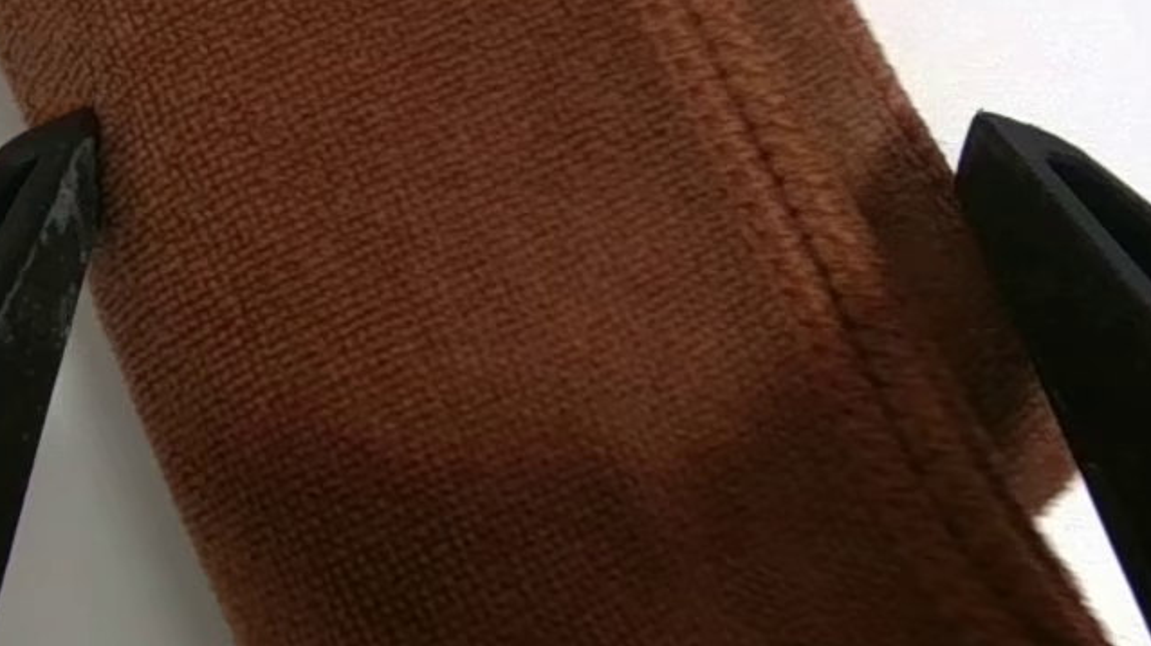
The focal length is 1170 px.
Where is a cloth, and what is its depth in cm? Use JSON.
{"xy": [441, 60], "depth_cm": 12.0}
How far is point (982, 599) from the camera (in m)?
0.107
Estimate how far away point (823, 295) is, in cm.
11.6
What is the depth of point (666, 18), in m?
0.125
